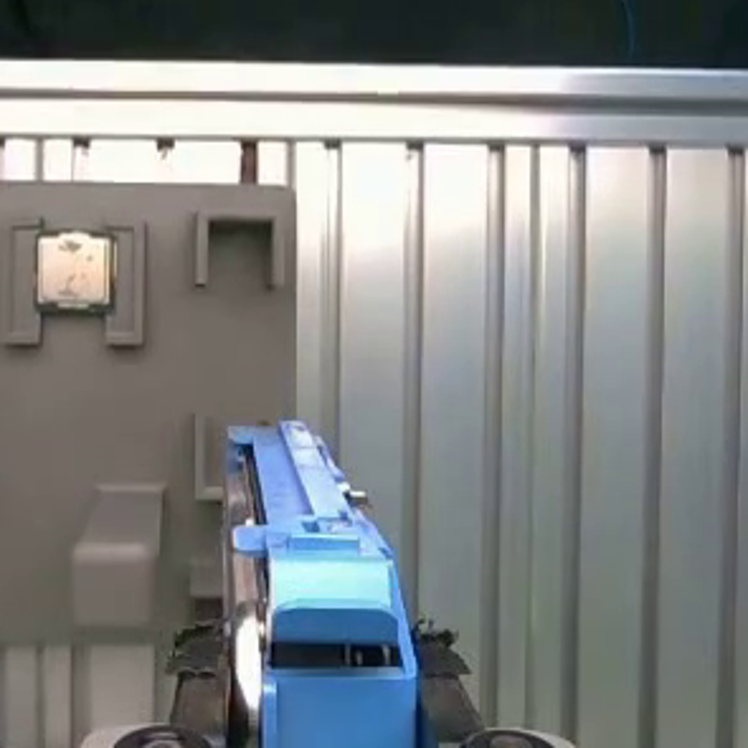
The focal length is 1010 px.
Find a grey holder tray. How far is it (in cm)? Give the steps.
Position in the image: (64, 341)
Edge pixels: (72, 183), (72, 640)
Apparent size = 640 - 183 = 457 px
True size ~ 21.3 cm
Depth = focal length * true size / apparent size = 1010 * 21.3 / 457 = 47.1 cm
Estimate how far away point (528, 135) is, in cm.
47.9
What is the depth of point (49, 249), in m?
0.452
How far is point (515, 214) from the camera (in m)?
0.480
